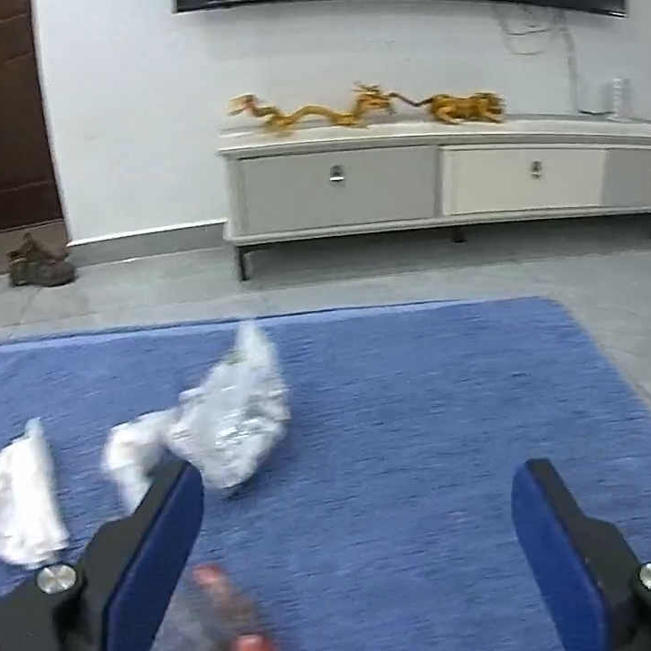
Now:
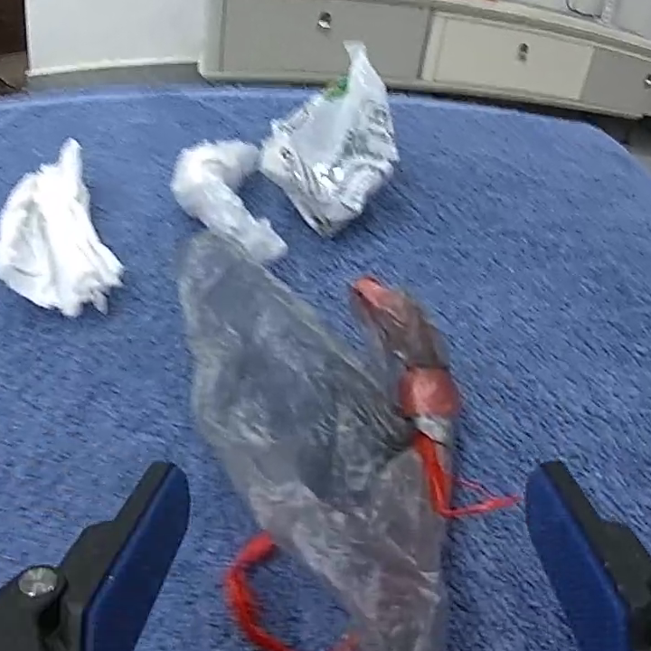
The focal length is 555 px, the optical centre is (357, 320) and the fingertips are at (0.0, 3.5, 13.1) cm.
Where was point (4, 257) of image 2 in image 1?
out of view
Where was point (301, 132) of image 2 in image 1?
[210, 399]
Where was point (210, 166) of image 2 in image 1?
[124, 450]
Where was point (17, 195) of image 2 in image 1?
out of view
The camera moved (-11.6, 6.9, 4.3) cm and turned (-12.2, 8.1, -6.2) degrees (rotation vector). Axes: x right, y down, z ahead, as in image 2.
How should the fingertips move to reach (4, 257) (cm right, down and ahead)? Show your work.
Match in image 1: out of view, so can't triangulate
Depth ≈ 19.5 cm
Right of the camera ≈ -14.6 cm
Down from the camera ≈ -2.6 cm
From the fingertips = (right, down, depth) − fingertips = (-14.6, -2.6, 19.5) − (0.0, 3.5, 13.1) = (-14.6, -6.1, 6.4) cm
Between the fingers? no
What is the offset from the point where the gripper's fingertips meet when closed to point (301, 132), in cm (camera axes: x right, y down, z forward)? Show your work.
Match in image 1: (210, 399)
Lens distortion: small
With the camera's turn undone = (210, 399) rotated by (12.2, -8.1, 6.2) degrees = (121, 260)
Disparity in x = 121 − 301 = -180 px
Pixels from centre = 121 − 357 = -236 px
Depth = (focal length × move right − pixels from centre × move ahead) ÷ disparity = (555 × (-11.6) − (-236) × 4.3) ÷ (-180) = (-6438 − (-1014.8)) ÷ (-180) = -5423.2 ÷ (-180) = 30.1 cm
Right of the camera ≈ -3.2 cm
Down from the camera ≈ -10.7 cm
From the fingertips = (right, down, depth) − fingertips = (-3.2, -10.7, 30.1) − (0.0, 3.5, 13.1) = (-3.2, -14.2, 17.0) cm
Between the fingers? no
